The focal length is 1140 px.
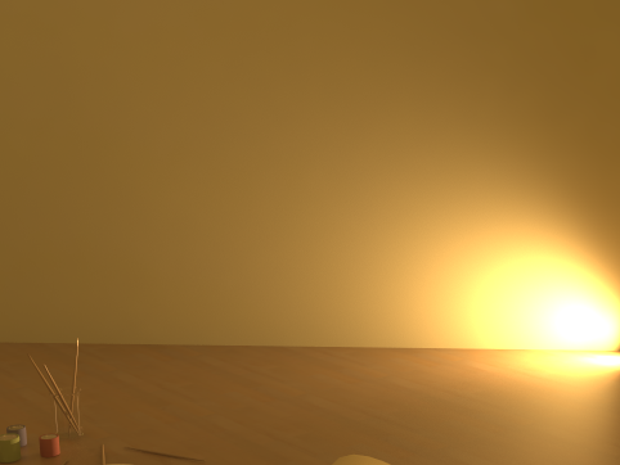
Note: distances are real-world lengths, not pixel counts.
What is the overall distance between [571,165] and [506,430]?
1.39 metres

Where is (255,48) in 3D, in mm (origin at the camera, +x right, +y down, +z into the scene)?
(-227, -771, 4820)

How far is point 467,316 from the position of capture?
4.80 meters

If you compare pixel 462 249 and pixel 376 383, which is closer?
pixel 376 383

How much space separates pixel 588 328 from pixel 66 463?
2.27 meters

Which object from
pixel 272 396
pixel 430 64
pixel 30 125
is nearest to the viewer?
pixel 272 396

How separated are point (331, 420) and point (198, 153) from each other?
154cm

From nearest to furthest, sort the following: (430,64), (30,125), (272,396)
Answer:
(272,396), (430,64), (30,125)

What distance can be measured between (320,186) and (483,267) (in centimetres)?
77

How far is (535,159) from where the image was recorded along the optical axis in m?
4.66

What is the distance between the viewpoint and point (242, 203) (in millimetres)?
4928

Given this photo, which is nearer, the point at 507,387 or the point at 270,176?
the point at 507,387

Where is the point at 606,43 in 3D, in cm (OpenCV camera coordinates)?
(119, -76, 455)

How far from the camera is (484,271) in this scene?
4765 millimetres

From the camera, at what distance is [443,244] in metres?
4.78

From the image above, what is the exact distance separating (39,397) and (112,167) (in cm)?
117

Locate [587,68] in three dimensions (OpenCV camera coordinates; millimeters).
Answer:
(1114, -658, 4570)

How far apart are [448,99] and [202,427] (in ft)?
5.72

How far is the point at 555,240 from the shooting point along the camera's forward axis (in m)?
4.69

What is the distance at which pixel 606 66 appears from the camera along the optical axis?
4555 millimetres

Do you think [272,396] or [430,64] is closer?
[272,396]

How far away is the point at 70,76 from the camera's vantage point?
16.4 feet

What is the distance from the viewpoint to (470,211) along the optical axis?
4.74 metres
